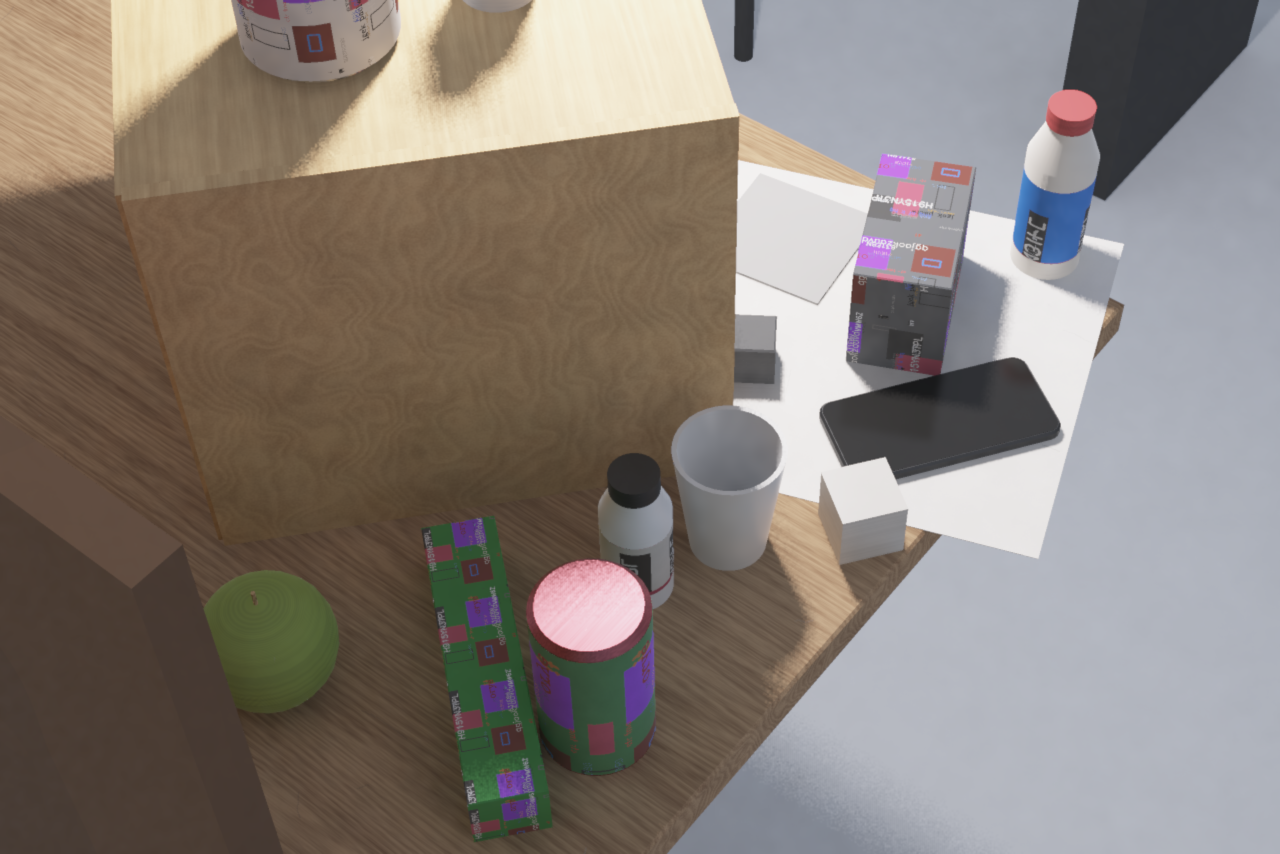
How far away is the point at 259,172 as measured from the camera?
1.021 meters

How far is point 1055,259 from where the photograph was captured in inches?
52.95

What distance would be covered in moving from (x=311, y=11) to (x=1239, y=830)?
147.3cm

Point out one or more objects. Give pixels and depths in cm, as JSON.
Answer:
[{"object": "phone", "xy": [942, 418], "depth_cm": 127.2}, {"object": "bottle", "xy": [1056, 189], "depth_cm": 129.7}]

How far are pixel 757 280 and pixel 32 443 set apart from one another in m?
0.803

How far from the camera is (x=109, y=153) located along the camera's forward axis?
4.801 ft

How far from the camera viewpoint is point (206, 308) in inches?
42.36

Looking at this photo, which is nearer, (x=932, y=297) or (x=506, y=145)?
(x=506, y=145)

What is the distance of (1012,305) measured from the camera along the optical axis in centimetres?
134.5

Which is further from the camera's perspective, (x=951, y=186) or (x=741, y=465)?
(x=951, y=186)

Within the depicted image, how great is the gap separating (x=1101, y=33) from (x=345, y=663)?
65.60 inches

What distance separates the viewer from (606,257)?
1.101 metres

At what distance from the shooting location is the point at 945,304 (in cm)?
125.4

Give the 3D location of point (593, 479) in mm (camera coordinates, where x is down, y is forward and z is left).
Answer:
(33, 1246, 29)

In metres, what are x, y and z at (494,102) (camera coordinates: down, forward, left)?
(-0.170, 1.052, 0.076)

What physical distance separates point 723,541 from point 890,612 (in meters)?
1.132

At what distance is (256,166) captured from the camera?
3.361 ft

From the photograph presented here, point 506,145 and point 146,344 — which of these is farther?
point 146,344
